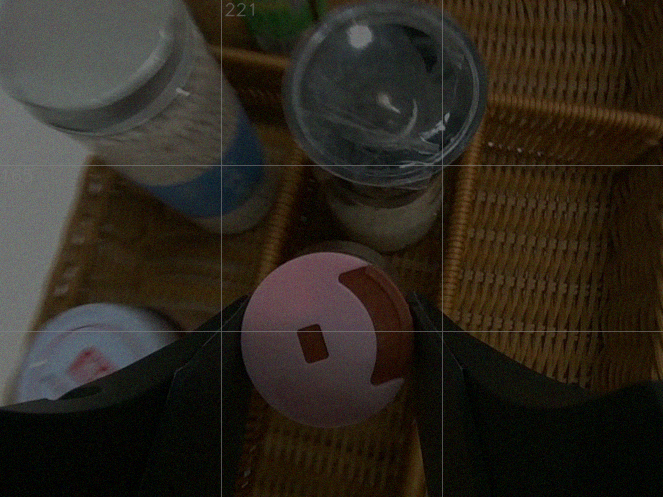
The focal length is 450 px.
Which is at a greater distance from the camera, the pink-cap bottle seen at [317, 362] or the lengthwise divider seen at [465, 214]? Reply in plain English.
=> The more distant is the lengthwise divider.
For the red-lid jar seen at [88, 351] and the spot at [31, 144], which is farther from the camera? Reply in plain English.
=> The farther one is the spot at [31, 144].
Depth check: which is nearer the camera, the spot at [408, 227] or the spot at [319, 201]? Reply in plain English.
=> That's the spot at [408, 227].
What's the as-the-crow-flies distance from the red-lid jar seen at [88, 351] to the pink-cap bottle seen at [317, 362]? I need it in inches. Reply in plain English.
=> About 4.1 in.
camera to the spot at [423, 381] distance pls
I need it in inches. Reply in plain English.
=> It's roughly 3.6 in from the lens.
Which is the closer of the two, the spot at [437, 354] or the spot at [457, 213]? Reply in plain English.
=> The spot at [437, 354] sits closer.
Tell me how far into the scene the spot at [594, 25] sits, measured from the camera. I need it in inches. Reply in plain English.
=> Looks like 10.4 in.
